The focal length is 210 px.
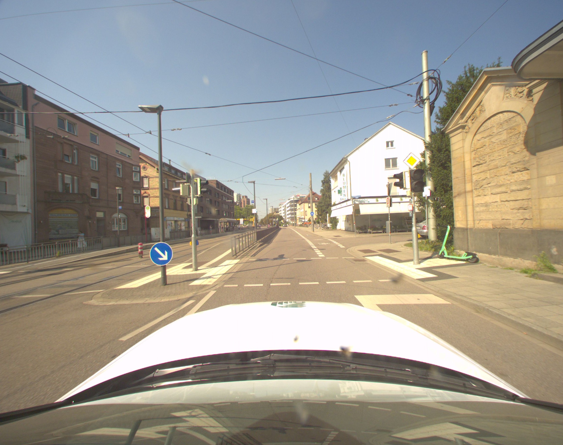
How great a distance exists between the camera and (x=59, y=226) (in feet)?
69.8

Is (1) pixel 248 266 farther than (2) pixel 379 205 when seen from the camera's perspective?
No

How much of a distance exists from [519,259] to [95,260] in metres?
17.9

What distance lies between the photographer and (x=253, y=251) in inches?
462

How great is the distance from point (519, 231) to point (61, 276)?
1439 centimetres

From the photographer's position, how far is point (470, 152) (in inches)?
260

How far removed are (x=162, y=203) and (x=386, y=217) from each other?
3835 centimetres

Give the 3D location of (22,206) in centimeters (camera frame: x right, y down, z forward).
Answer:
(-2138, -119, 1711)

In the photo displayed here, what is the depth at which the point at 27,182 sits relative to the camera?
19.0m

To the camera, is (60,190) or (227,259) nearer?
(227,259)

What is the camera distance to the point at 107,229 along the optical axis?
2731cm

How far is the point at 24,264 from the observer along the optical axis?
10819 mm

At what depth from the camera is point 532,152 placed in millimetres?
4950

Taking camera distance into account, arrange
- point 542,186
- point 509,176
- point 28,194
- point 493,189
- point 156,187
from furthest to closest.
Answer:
point 156,187 > point 28,194 > point 493,189 > point 509,176 > point 542,186

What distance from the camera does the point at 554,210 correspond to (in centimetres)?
453

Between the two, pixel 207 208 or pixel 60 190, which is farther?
pixel 207 208

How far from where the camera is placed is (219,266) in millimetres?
7683

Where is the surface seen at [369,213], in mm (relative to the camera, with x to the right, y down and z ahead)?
(7928, -699, 19783)

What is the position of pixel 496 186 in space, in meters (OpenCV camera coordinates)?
(5.85, -0.96, 5.83)

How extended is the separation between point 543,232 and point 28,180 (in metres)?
32.6

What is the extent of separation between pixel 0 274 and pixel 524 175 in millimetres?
18068

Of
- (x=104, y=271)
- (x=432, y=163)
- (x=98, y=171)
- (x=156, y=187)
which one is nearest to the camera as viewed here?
(x=104, y=271)

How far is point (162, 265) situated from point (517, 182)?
928cm
